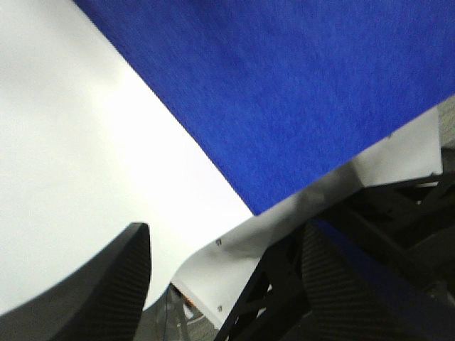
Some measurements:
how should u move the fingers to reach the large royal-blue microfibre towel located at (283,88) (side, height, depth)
right: 0.04 metres / up: 0.04 metres / forward: 0.11 metres
